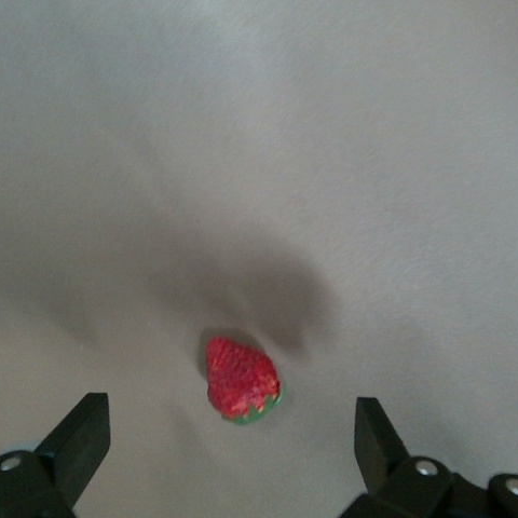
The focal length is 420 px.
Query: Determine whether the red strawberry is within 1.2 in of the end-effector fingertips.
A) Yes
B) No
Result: A) Yes
